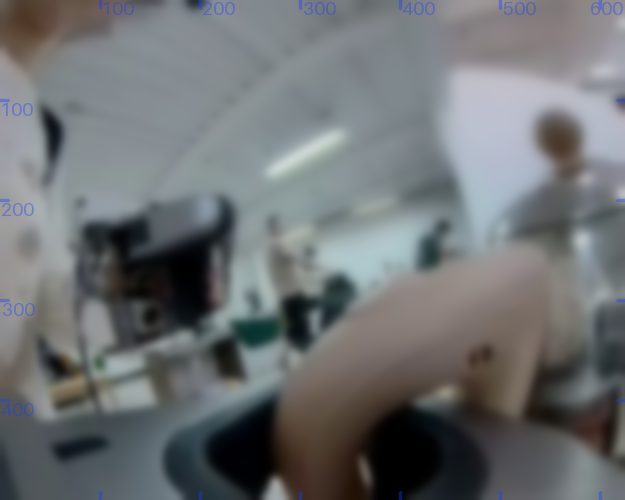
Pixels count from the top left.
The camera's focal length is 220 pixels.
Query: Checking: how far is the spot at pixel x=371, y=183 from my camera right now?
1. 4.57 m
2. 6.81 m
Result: 1
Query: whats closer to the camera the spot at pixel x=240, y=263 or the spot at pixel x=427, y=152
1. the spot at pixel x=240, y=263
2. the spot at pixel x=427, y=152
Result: 2
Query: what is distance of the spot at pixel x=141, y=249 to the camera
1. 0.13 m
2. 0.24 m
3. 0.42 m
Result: 1
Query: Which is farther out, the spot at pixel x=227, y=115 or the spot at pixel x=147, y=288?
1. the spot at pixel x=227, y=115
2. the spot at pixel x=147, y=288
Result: 1
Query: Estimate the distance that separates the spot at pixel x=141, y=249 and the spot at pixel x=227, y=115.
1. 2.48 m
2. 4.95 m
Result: 1
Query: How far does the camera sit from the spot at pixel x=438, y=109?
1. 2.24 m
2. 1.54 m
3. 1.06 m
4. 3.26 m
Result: 1
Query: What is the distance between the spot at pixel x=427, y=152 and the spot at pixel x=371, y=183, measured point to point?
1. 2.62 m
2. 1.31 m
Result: 2
